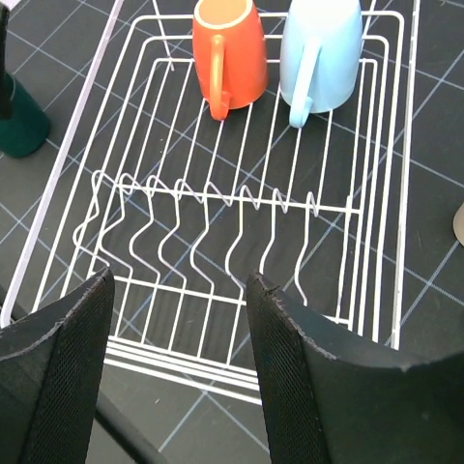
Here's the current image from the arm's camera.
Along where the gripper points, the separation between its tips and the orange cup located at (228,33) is 0.299 metres.
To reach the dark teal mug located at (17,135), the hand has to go left.
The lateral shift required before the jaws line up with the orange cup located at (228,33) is 0.042 metres to the right.
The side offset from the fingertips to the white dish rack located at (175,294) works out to 0.009 metres to the left.
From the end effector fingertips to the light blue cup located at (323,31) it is 0.297 metres.
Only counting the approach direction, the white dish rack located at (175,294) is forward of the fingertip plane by 0.130 metres.
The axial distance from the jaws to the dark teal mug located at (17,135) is 0.328 metres.
